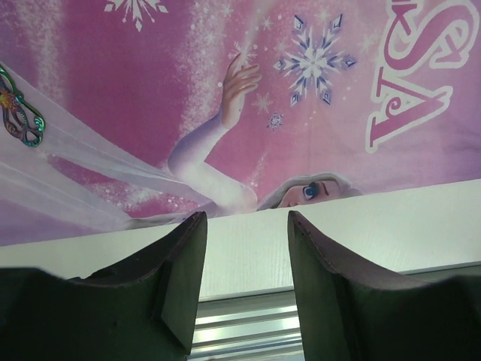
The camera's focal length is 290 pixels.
Approach-axis distance from fingertips to the iridescent fork handle at (19, 117), please.

8.0 cm.

can u tell if the iridescent fork handle at (19, 117) is left or right of gripper

Left.

